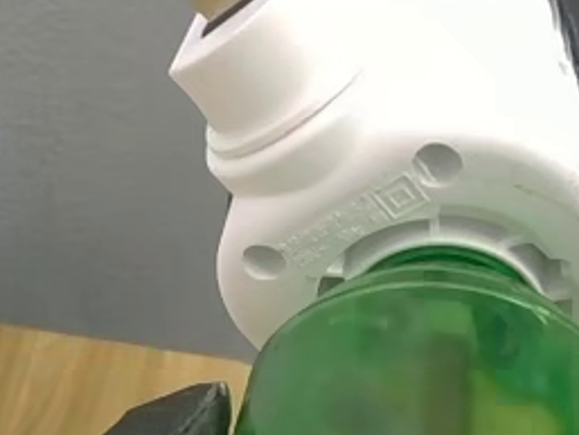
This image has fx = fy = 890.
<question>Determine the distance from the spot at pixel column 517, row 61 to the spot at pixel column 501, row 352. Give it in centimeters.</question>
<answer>4.1 cm</answer>
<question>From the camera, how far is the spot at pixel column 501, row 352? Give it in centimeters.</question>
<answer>8.7 cm</answer>
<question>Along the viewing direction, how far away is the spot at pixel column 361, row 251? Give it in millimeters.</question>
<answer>111 mm</answer>
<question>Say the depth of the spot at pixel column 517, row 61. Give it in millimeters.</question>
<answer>110 mm</answer>
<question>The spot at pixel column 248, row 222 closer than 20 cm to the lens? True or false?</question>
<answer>true</answer>
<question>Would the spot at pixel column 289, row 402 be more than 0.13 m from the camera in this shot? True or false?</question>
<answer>false</answer>
